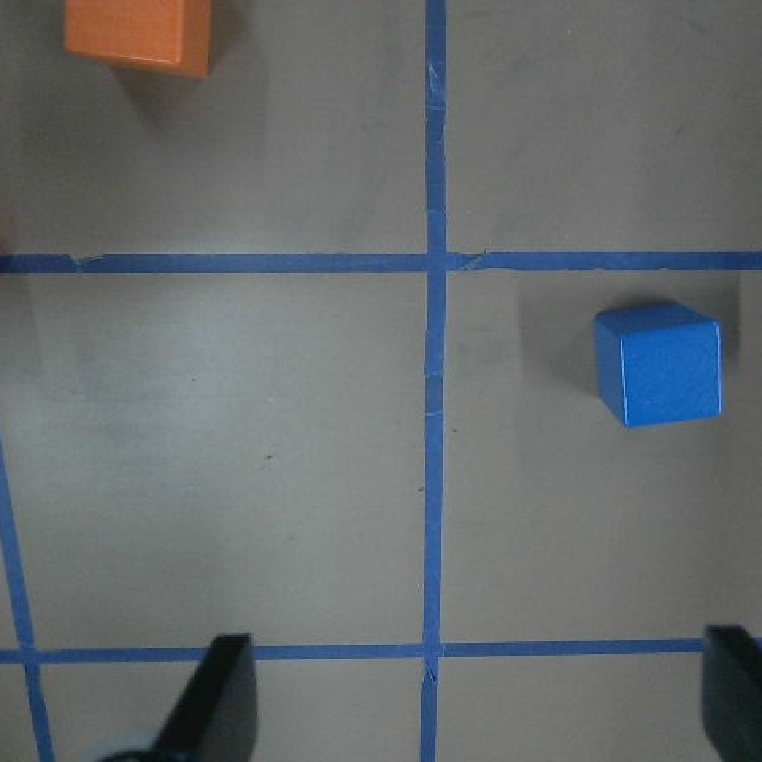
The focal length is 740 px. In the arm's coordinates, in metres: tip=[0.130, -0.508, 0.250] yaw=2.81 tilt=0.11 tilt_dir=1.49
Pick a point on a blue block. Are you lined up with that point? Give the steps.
Blue block: at (658, 362)
Where the gripper would land: (428, 386)
Error right in the image: about 0.109 m
Error up in the image: about 0.021 m
Image right, in the arm's axes = (cos(yaw), sin(yaw)) = (cos(2.81), sin(2.81)) = (-0.946, 0.326)
Image up, in the arm's axes = (-sin(yaw), cos(yaw)) = (-0.326, -0.946)
Move = error right * image right + error up * image up = 0.109 * (-0.946, 0.326) + 0.021 * (-0.326, -0.946) = (-0.110, 0.016) m
Target = tip + move = (0.130, -0.508) + (-0.110, 0.016) = (0.020, -0.492) m
Length of the move = sqrt((-0.110)^2 + 0.016^2) = 0.111 m
Lined up (within 0.02 m)? 0.111 >= 0.02, so no
